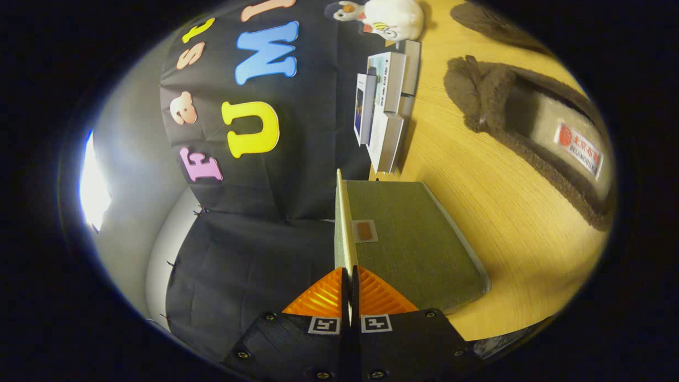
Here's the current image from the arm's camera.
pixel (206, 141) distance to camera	80.6 cm
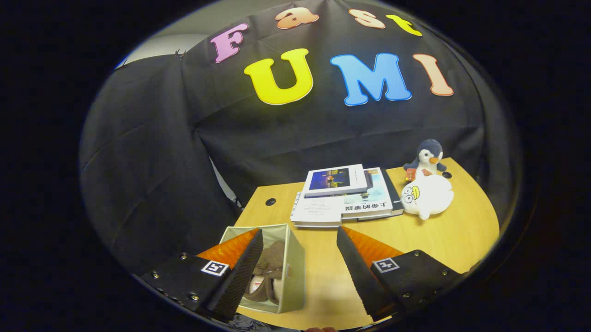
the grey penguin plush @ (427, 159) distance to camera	37.9 cm
